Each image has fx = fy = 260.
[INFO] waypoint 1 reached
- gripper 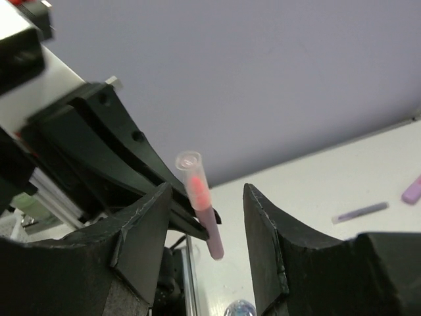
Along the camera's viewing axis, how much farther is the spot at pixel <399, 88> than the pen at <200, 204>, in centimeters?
Depth difference is 50.6 cm.

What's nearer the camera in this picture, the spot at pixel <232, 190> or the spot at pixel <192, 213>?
The spot at pixel <192, 213>, by the look of it.

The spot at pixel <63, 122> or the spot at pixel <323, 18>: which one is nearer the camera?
Going with the spot at pixel <63, 122>.

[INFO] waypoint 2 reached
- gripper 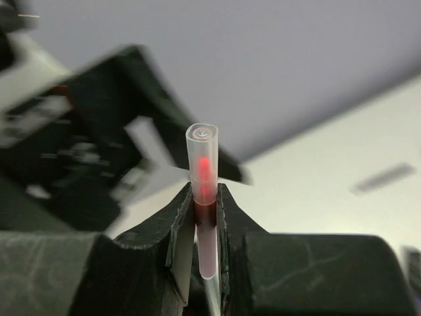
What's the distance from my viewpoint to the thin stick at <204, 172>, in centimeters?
Somewhere near 11.2 cm.

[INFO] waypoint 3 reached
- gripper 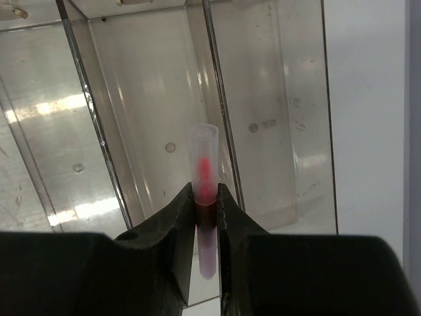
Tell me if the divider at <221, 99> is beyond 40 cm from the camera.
Nope.

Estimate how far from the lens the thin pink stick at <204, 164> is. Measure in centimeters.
The depth is 11.0 cm.

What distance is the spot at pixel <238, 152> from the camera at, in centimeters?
I'd say 24.4 cm.

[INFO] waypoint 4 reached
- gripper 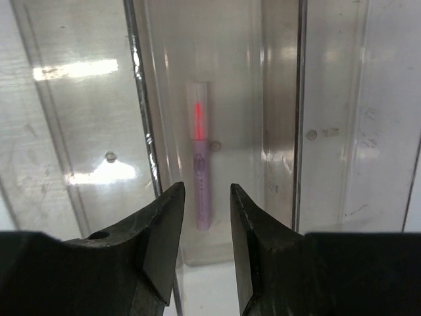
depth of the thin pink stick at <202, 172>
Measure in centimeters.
I'd estimate 20.4 cm.

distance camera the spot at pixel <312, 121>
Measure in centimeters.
About 20.4 cm.

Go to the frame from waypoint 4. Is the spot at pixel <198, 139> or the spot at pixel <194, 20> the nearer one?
Looks like the spot at pixel <194, 20>.

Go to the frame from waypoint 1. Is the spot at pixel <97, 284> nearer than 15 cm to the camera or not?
Yep.

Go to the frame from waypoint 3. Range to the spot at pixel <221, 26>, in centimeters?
About 21.4 cm from the camera.

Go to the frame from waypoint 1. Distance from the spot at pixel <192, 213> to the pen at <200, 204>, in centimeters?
approx 2.1 cm

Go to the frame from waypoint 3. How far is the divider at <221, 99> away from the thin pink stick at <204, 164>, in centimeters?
Looks like 7.5 cm.

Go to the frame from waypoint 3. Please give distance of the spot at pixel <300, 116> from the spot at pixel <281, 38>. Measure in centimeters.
Looks like 7.4 cm.

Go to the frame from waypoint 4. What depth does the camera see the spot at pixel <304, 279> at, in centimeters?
Around 3.6 cm.

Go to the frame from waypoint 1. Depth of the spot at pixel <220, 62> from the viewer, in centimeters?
Approximately 53.8 cm.

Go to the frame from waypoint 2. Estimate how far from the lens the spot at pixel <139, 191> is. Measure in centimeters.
Looks like 71.6 cm.

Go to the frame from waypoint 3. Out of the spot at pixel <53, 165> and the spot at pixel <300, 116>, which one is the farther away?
The spot at pixel <300, 116> sits farther back.

